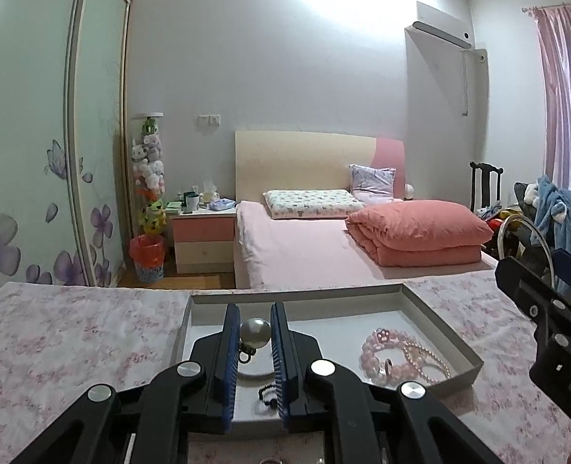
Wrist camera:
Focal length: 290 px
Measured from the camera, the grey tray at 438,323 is 34.0 centimetres away.
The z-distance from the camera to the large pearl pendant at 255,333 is 11.9 centimetres.
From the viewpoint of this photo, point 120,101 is 181.5 centimetres away.
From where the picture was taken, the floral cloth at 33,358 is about 23.4 centimetres away.
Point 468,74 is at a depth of 238.6 centimetres.
